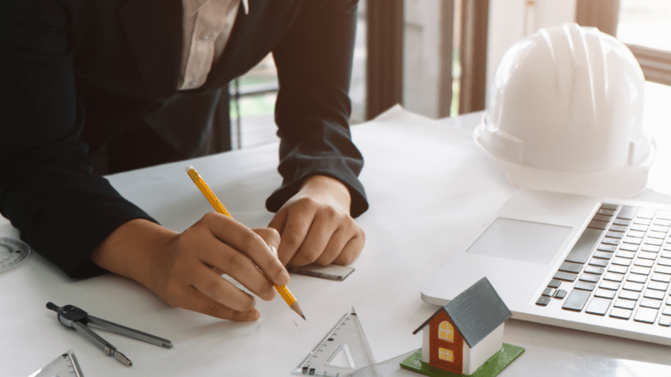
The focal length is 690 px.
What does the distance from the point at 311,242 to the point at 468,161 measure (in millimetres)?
437

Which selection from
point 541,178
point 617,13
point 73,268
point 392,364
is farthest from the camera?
point 617,13

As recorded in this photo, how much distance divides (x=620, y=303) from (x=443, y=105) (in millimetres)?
1961

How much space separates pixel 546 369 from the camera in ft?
1.87

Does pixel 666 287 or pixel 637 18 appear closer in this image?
pixel 666 287

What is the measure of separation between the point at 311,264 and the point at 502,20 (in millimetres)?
2194

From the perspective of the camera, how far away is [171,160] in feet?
4.11

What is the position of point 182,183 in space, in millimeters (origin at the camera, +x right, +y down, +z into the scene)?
(-222, -7, 1002)

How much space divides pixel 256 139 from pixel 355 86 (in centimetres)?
43

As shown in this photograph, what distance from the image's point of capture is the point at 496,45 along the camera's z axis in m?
2.75

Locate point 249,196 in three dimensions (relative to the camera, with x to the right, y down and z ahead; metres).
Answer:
(-0.12, 0.01, 0.96)

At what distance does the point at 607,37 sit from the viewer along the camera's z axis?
3.34 feet

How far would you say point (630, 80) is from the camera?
3.21 feet

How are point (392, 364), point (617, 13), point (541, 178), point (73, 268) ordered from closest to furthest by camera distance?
point (392, 364)
point (73, 268)
point (541, 178)
point (617, 13)

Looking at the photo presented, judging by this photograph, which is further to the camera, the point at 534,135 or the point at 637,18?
the point at 637,18

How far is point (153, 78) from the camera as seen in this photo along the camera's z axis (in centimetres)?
90

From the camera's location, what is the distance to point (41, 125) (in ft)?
2.53

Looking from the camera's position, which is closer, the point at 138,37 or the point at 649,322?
the point at 649,322

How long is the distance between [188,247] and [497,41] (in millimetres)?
2334

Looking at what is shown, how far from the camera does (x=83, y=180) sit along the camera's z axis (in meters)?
0.79

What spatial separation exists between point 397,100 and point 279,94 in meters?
1.37

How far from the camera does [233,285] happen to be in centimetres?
63

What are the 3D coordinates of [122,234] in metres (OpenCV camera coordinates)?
(-0.22, 0.05, 0.72)
